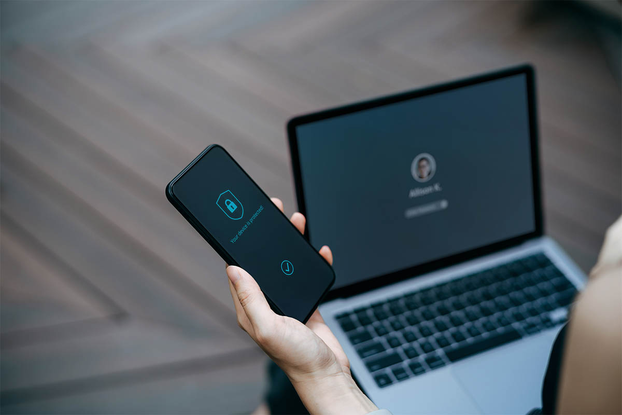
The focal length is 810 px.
What is the true length of the keyboard key at (482,345), not its size in pixels in centimeters?
=> 7.8 centimetres
How wide is the laptop lid from the gripper's point of view in centimeters?
=> 26.9 centimetres
What is the length of the laptop keyboard at its widest or tallest, whichever is longer in centimeters?
=> 24.1 centimetres
How far from the camera would you say the laptop lid is in centimeters?
=> 90.2 centimetres
